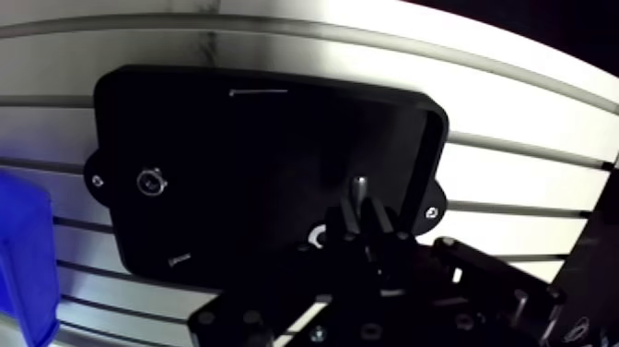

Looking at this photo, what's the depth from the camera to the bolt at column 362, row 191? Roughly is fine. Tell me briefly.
18cm, roughly.
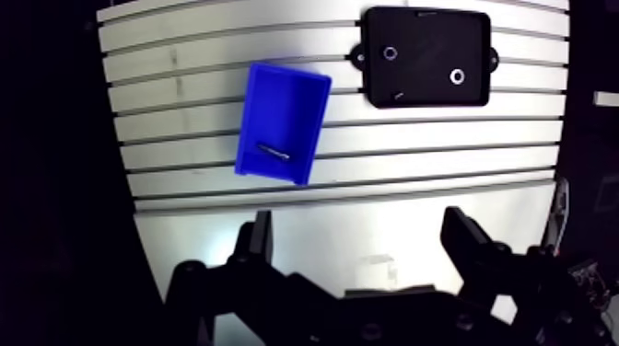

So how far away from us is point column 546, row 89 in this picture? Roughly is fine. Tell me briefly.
That's 50cm.
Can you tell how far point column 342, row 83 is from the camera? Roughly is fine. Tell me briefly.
It's roughly 50cm from the lens.
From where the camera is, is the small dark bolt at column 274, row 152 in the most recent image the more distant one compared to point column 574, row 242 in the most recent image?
no
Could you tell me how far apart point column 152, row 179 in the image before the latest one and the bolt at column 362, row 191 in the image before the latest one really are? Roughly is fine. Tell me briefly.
My estimate is 13cm.
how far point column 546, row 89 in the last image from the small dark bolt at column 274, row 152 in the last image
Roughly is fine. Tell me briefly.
approx 50cm
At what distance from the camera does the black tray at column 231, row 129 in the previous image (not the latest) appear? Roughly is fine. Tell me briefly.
Roughly 20cm.
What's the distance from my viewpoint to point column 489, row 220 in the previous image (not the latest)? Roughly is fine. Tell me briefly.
Approximately 24cm.
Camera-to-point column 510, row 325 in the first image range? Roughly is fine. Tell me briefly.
Roughly 9cm from the viewpoint.
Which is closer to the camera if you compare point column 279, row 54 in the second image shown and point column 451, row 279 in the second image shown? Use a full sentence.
I'd say point column 279, row 54 in the second image shown.
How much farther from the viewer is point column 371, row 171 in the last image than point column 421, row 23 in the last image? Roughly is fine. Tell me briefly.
Something like 10cm.
